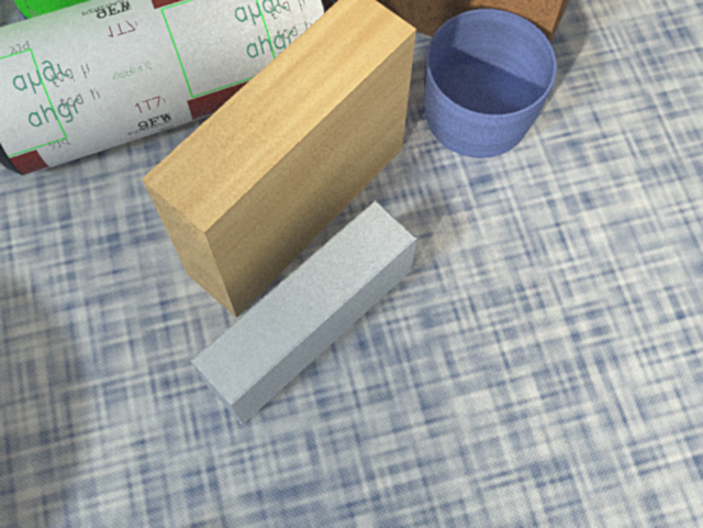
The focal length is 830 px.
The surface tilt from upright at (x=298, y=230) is 0 deg.
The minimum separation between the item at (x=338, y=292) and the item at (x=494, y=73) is 4.7 cm.
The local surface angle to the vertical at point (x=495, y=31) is 3 deg.
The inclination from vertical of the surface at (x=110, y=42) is 73 deg.
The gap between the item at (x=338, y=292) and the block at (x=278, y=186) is 1.1 cm.
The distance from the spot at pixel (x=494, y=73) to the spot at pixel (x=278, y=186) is 13.1 cm.
